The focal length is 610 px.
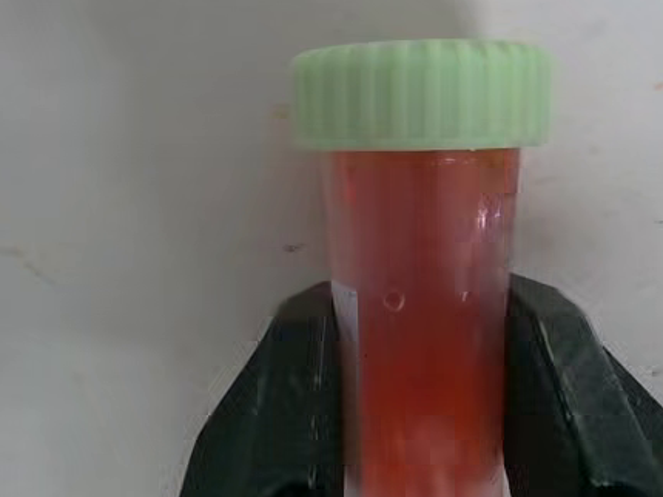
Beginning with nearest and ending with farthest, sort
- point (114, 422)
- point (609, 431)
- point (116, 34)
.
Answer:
point (609, 431) → point (116, 34) → point (114, 422)

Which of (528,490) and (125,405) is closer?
(528,490)

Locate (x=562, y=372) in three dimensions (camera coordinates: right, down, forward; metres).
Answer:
(0.027, 0.014, 0.069)

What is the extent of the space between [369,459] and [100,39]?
7.1 cm

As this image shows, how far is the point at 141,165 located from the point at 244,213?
19 millimetres

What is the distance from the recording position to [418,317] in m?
0.07

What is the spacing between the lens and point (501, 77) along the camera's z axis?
0.07m

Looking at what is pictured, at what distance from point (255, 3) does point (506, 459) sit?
0.240ft

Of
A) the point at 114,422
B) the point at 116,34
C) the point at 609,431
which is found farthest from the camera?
the point at 114,422

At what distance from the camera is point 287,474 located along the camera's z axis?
0.06 meters

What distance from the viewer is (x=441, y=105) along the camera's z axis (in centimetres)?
6.8

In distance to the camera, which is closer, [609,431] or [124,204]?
[609,431]

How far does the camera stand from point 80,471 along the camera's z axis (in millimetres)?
114

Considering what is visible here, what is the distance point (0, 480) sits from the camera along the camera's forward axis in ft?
0.38

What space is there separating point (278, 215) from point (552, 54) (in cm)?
4.7

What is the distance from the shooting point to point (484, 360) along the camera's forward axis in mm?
78

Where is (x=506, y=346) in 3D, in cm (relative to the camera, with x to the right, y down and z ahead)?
(2.4, 1.3, 8.2)

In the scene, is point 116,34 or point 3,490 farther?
point 3,490

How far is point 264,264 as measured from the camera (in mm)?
91

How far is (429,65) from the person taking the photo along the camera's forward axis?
6.7cm

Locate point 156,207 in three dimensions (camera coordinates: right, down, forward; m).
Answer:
(-0.028, -0.007, 0.097)

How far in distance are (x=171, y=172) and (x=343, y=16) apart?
0.04 metres

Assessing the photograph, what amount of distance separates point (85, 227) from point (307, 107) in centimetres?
4.7
